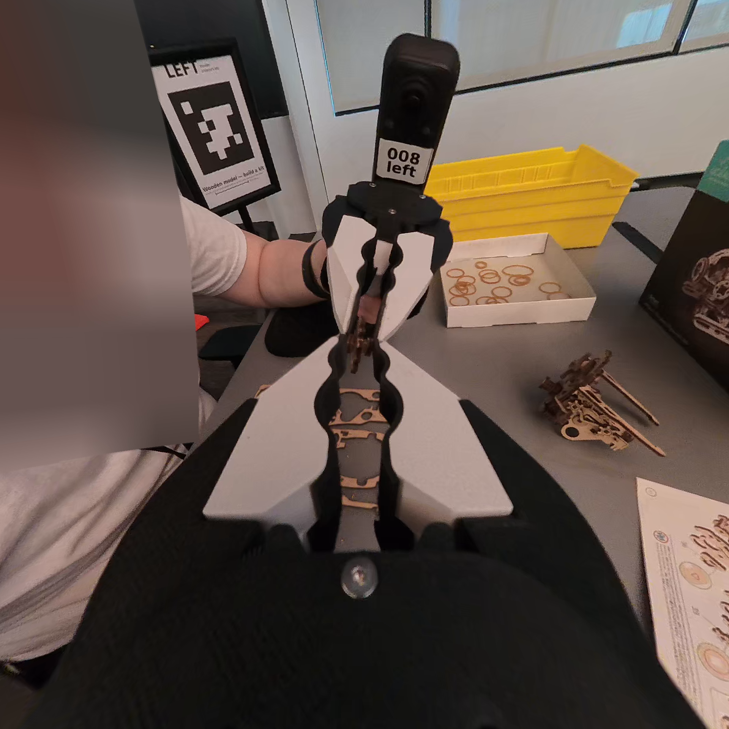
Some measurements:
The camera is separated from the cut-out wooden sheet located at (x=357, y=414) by 0.33 metres.
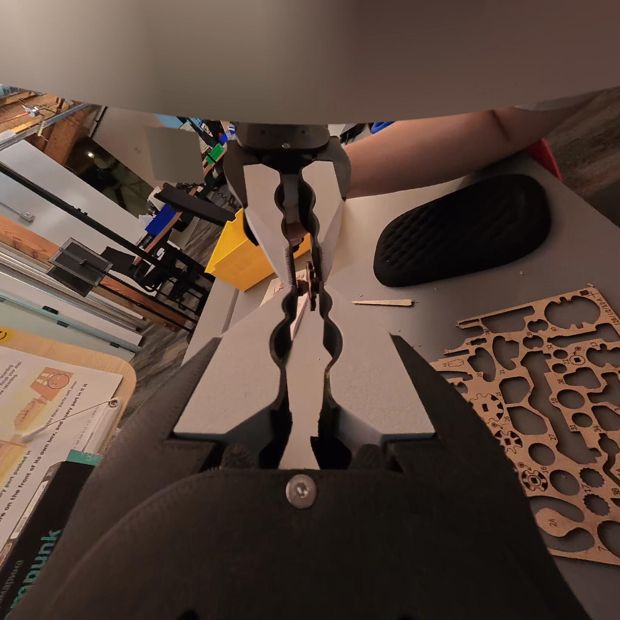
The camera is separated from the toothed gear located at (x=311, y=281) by 0.15 metres.
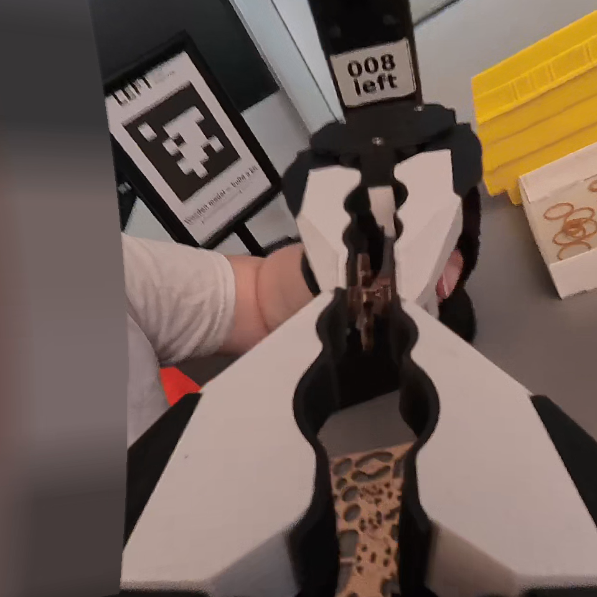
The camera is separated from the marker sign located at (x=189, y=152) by 0.96 metres.
